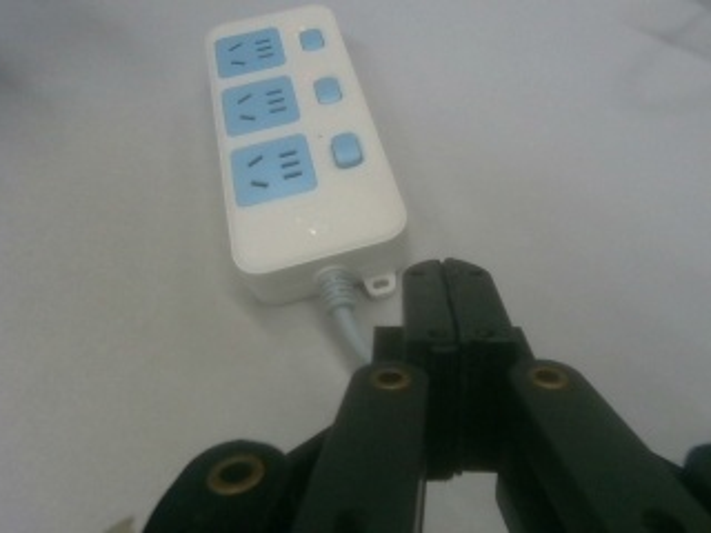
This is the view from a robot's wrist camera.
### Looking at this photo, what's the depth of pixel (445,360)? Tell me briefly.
The range from the camera to pixel (445,360) is 8.1 cm.

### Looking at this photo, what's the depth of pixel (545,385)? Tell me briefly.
The range from the camera to pixel (545,385) is 6.9 cm.

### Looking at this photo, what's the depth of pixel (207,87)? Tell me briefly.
The range from the camera to pixel (207,87) is 28.9 cm.

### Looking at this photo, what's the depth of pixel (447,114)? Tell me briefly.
The range from the camera to pixel (447,114) is 25.7 cm.

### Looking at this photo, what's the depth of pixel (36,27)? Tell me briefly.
The range from the camera to pixel (36,27) is 33.7 cm.

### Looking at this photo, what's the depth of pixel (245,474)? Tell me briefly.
The range from the camera to pixel (245,474) is 6.2 cm.

